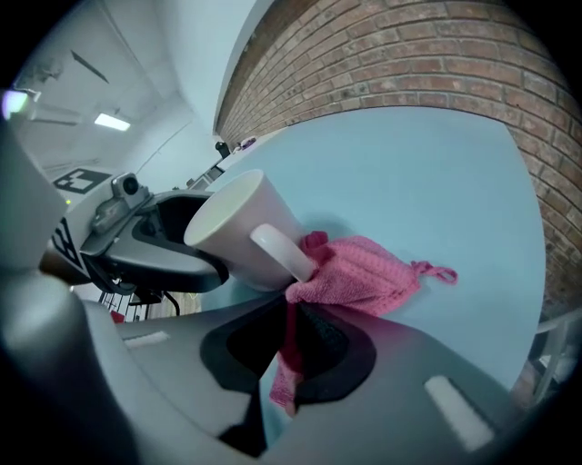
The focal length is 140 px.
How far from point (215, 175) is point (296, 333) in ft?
13.175

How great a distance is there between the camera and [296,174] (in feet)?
0.923

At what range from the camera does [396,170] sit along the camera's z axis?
0.159 metres

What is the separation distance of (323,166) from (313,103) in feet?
2.285

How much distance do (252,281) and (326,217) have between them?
111 mm

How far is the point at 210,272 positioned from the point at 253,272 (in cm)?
4.1

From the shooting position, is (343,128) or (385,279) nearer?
(385,279)

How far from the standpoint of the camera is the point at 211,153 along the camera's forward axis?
310.2 cm

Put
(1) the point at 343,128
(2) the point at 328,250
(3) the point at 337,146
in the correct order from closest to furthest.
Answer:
(2) the point at 328,250 < (3) the point at 337,146 < (1) the point at 343,128

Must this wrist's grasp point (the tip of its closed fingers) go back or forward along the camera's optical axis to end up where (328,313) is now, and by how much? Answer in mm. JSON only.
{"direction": "back", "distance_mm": 27}

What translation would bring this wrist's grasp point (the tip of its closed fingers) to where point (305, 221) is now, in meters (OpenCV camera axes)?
(0.022, -0.066, 0.075)

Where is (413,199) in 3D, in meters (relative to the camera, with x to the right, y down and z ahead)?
(0.133, -0.035, 0.122)

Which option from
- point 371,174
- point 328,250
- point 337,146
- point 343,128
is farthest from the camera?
point 343,128

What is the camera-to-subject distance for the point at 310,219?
0.584 ft

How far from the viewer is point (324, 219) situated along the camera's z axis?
6.56 inches

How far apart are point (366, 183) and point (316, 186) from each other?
0.255 feet

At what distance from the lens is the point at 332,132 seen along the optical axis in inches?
14.92

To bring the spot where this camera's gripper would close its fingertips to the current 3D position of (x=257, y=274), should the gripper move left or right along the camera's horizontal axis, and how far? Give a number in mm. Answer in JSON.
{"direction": "left", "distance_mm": 24}

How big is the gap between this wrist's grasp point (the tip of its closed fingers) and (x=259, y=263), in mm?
33

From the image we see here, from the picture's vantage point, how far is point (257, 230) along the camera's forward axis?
0.095 m

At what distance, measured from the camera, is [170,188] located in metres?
3.013

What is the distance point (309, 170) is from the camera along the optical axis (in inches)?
10.56

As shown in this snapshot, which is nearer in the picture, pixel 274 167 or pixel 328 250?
pixel 328 250

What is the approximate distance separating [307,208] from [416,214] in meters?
0.134

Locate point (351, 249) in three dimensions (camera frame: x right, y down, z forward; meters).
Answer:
(0.046, 0.015, 0.104)

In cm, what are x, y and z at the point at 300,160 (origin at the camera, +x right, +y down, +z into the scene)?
(1.8, -18.0, 33.0)

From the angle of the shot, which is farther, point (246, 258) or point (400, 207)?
point (400, 207)
